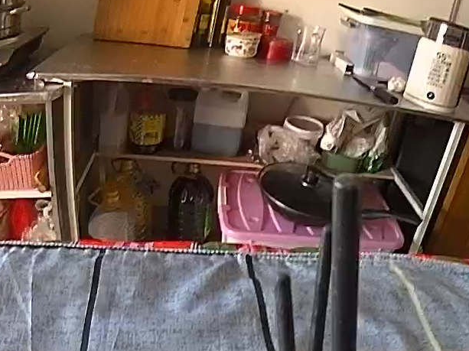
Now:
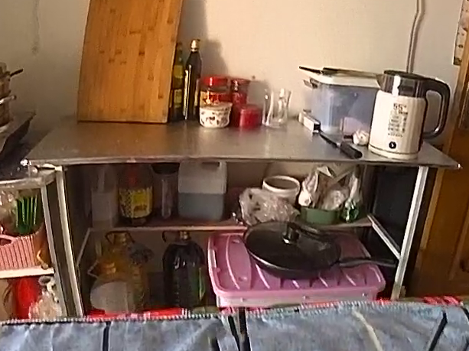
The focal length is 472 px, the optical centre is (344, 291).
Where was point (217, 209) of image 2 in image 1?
[233, 144]
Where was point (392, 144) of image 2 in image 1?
[430, 95]
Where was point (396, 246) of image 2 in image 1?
[419, 203]
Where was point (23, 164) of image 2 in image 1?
[29, 76]
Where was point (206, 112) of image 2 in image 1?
[233, 41]
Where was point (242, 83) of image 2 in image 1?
[274, 15]
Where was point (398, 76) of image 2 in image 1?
[444, 24]
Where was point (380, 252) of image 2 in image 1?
[401, 207]
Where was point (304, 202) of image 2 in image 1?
[327, 146]
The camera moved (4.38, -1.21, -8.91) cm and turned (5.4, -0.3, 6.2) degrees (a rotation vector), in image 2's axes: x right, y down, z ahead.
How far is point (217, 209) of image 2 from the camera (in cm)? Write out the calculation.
In image 1: (233, 144)
Lens distortion: too large to triangulate
Depth by eye ≈ 150.3 cm
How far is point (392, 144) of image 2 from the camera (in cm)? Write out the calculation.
In image 1: (430, 95)
Lens distortion: too large to triangulate
Depth by eye ≈ 125.3 cm
